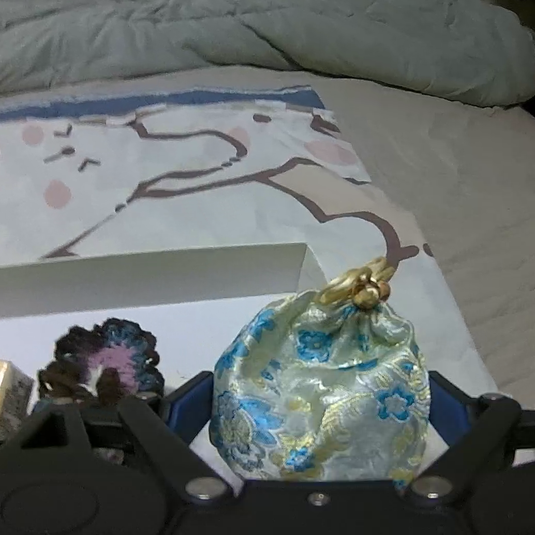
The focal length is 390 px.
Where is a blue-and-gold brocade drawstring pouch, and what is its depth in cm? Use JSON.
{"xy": [321, 388], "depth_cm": 11.5}
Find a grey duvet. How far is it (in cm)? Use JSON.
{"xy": [257, 19], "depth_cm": 57.0}
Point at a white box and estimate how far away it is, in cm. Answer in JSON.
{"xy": [194, 299], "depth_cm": 26.6}
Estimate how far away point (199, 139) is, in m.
0.404
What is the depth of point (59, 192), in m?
0.308
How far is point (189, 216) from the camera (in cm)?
32.2
